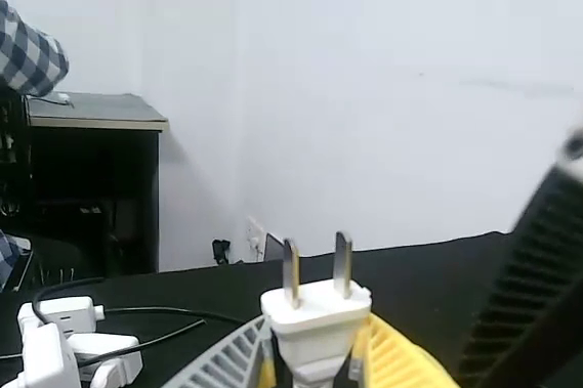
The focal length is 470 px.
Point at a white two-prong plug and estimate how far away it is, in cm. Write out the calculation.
Pixel: (309, 308)
Edges: (277, 341), (367, 317)
Size in pixels = √((367 − 277)² + (341 − 317)²) = 93 px
Real size ≈ 2.3 cm
Distance = focal length × real size / size in pixels = 470 × 2.3 / 93 = 11.6 cm
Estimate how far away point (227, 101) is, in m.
1.465
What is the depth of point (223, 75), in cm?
142.3
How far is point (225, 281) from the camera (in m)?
0.396
